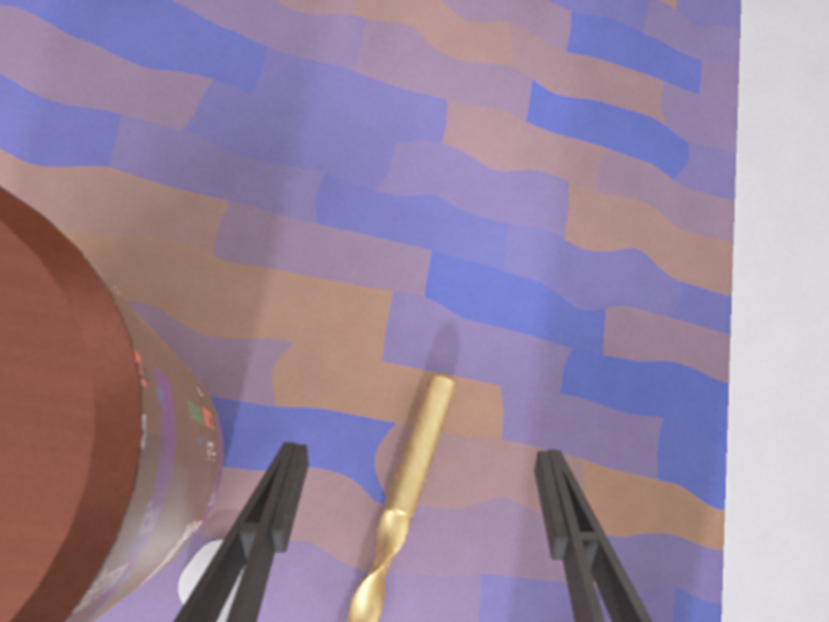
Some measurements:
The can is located 6.8 cm from the end effector's fingertips.
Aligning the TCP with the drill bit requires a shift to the left.
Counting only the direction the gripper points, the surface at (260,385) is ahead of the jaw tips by 5.6 cm.
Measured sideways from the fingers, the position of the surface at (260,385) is 5.2 cm left.
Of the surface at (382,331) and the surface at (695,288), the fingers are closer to the surface at (382,331).
